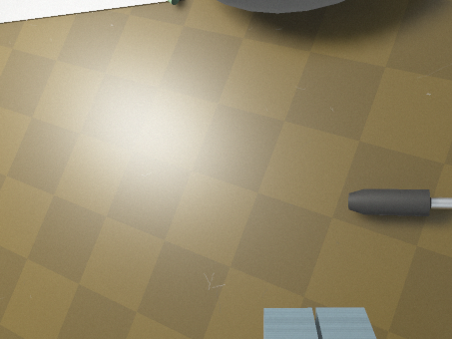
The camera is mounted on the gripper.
| the plug near (397, 202) depth from viewpoint | 7.9 inches. |
| fingers to pixel (195, 240) forward along the gripper's axis | 5.1 inches. |
| pixel (72, 331) offset from the gripper tips along pointing direction | 4.8 inches. |
| fingertip-to-pixel (195, 240) lateral offset | 1.8 inches to the left. |
| pixel (72, 331) lateral side relative to the gripper | Left. |
